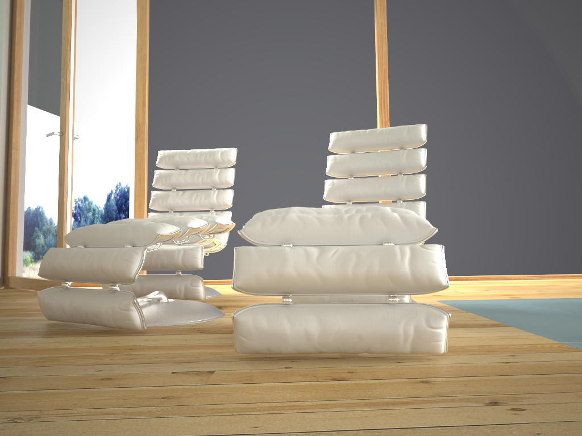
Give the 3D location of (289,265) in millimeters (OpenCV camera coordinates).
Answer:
(-5, 164, 1306)

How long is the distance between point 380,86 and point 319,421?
3.43 metres

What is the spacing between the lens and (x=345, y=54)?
13.1ft

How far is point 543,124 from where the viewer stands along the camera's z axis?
160 inches

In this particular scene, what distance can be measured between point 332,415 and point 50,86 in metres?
3.19

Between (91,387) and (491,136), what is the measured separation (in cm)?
368

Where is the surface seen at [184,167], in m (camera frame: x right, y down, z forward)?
(-0.74, -0.25, 3.51)

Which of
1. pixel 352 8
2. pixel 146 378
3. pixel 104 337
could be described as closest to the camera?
pixel 146 378

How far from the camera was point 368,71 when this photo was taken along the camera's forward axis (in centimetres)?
400

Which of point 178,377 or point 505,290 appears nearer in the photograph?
point 178,377

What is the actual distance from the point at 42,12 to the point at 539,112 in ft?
12.5

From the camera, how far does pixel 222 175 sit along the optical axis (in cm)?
336

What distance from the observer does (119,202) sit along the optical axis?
2907 cm

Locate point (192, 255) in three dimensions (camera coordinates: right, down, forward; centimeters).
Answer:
(-51, 27, 260)

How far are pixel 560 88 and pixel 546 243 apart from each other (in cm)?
126

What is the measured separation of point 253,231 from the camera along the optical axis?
1.44 meters

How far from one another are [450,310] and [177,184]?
77.8 inches

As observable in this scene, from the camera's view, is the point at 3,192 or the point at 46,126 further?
the point at 3,192

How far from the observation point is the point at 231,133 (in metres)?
3.90

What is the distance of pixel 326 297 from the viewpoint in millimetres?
2122

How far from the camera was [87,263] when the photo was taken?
1818 millimetres

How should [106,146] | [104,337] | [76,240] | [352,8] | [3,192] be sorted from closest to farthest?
[104,337] < [76,240] < [3,192] < [352,8] < [106,146]

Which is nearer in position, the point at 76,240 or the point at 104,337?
the point at 104,337
